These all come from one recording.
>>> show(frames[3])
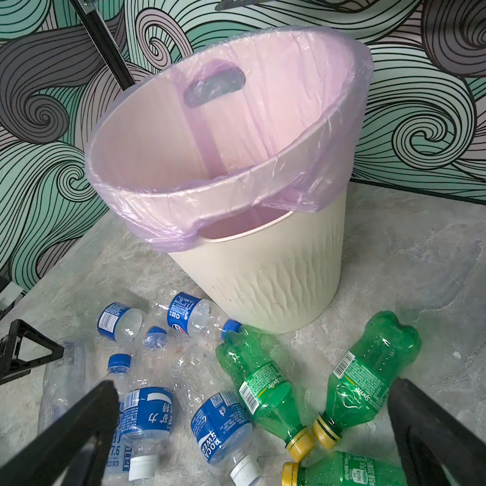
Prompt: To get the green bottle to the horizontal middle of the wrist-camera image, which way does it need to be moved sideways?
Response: left

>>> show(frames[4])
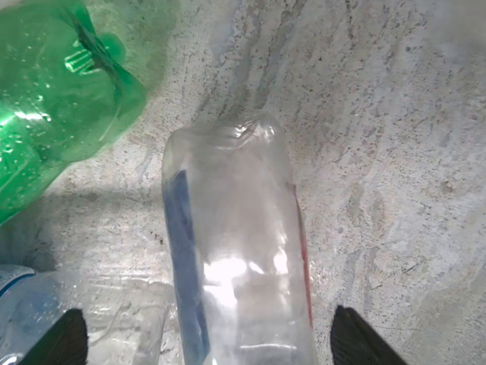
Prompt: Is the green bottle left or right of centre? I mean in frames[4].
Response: left

